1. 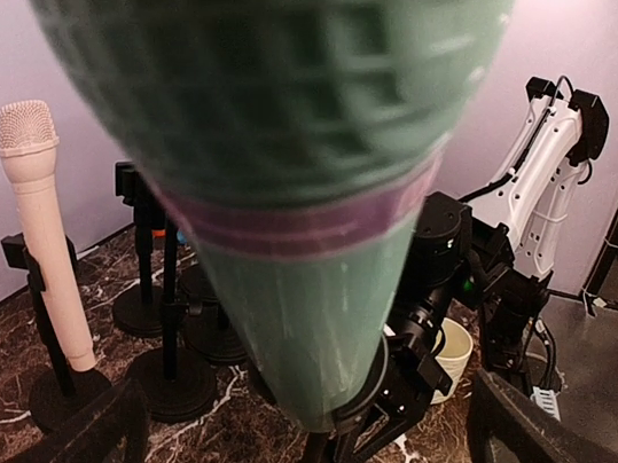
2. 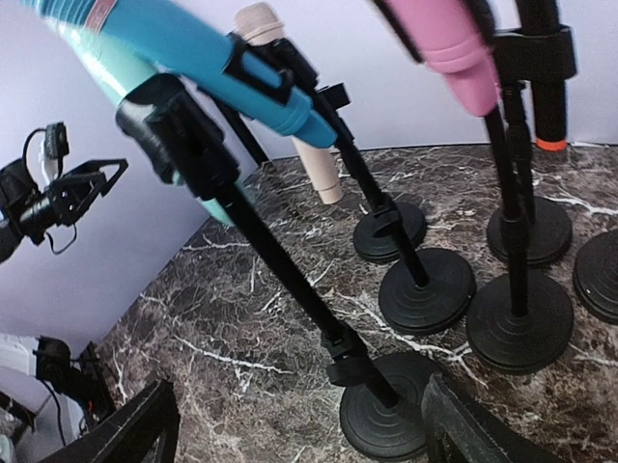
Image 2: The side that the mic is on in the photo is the left.
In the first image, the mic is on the left.
